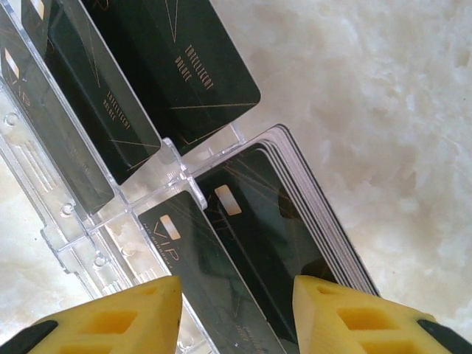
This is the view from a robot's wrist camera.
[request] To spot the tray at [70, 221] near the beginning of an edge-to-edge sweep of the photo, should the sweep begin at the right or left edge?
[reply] Left.
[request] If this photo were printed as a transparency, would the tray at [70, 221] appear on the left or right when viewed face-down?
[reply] Right.
